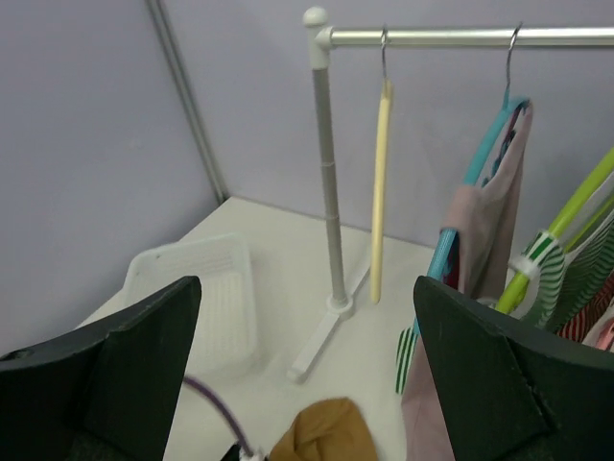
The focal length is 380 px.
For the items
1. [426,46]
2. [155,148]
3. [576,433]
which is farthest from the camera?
[155,148]

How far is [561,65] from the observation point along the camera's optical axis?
1.759ft

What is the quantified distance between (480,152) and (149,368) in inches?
12.88

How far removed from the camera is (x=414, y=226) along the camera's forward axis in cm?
87.1

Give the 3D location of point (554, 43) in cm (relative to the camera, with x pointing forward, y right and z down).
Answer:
(32.8, 21.5, -16.8)

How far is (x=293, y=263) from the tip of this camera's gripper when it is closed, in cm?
75.9

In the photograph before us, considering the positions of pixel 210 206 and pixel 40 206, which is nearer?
pixel 40 206

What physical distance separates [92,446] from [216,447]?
0.614 meters

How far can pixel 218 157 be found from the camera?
1.090 metres

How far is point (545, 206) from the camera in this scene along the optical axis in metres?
0.679

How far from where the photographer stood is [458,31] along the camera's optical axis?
35.9 cm

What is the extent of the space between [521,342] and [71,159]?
914mm

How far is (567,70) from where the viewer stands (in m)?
0.537

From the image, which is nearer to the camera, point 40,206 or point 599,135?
point 599,135

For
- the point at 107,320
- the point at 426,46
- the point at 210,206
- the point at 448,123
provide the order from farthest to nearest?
1. the point at 210,206
2. the point at 448,123
3. the point at 426,46
4. the point at 107,320

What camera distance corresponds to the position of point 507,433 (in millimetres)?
80

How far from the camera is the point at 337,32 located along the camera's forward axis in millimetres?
417

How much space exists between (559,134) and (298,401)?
613 mm

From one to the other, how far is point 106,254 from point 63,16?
0.508 metres

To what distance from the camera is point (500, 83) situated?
0.592 m

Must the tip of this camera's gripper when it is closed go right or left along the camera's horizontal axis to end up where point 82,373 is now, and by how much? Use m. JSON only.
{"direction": "left", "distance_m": 0.043}

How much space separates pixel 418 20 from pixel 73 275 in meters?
0.880

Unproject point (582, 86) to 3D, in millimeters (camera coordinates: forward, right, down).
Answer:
(539, 395, -214)

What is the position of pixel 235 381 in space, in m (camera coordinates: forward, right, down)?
(0.686, -0.138, 0.269)

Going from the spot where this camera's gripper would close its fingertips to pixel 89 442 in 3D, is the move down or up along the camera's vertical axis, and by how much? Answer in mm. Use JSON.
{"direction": "down", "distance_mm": 23}

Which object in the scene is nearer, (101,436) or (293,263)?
(101,436)

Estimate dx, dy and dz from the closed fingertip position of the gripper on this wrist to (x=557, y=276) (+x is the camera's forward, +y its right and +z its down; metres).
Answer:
(0.172, 0.215, 0.016)
